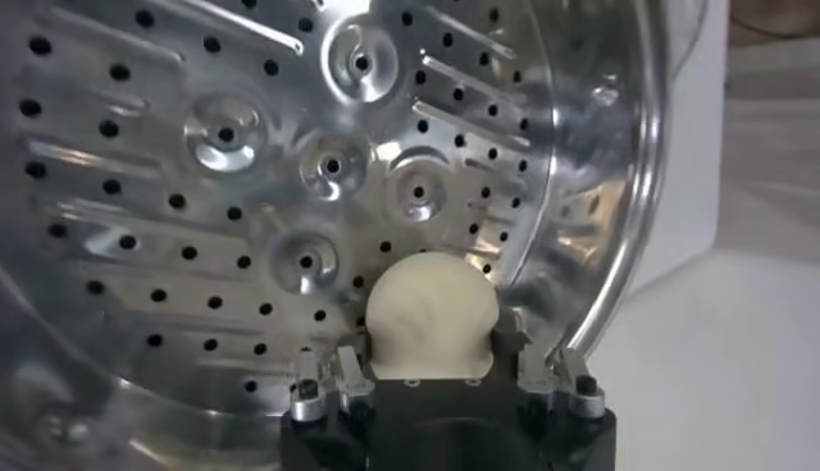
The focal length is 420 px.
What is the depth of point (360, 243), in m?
0.228
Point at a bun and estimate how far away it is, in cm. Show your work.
Position in the image: (427, 316)
Edges: (365, 316), (499, 316)
Size in pixels = 499 - 365 = 134 px
Real size: about 7.3 cm
Distance from the camera = focal length * real size / size in pixels = 420 * 7.3 / 134 = 22.9 cm
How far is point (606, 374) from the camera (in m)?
0.475
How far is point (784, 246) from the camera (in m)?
0.599
